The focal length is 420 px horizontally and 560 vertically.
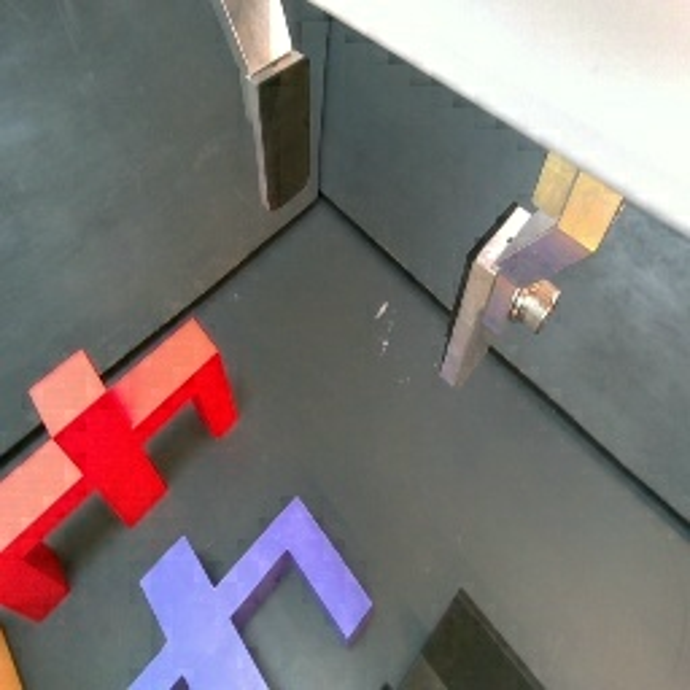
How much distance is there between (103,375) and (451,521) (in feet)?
0.938

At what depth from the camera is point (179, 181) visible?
1.184 ft

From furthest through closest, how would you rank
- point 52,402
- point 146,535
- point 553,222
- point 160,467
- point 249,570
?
point 160,467
point 146,535
point 249,570
point 52,402
point 553,222

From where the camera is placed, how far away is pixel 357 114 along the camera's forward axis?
16.39 inches

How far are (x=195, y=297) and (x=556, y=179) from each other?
0.328 m

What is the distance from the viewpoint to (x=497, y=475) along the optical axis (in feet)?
1.007

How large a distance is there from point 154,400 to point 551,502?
0.273 metres

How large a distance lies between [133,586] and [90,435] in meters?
0.092

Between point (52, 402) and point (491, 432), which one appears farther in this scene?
point (491, 432)

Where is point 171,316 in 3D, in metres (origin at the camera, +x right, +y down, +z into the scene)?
(-0.143, -0.020, 0.364)

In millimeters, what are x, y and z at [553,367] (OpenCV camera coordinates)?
(169, 12, 326)

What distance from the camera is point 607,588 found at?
0.271 metres

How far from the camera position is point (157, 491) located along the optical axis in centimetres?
29.4

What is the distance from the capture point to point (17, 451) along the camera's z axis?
0.316 meters

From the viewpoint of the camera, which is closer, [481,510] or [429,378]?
[481,510]

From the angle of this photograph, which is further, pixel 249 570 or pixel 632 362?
pixel 632 362

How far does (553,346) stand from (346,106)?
260 millimetres

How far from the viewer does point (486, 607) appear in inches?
10.49

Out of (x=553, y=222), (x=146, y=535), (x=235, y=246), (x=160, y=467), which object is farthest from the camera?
(x=235, y=246)

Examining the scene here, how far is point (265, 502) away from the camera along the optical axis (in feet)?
0.978

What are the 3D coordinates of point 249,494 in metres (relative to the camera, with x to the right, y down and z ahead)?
(-0.062, 0.079, 0.301)

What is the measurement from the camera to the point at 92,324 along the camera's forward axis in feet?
1.087

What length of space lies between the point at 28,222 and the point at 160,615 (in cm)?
23.0
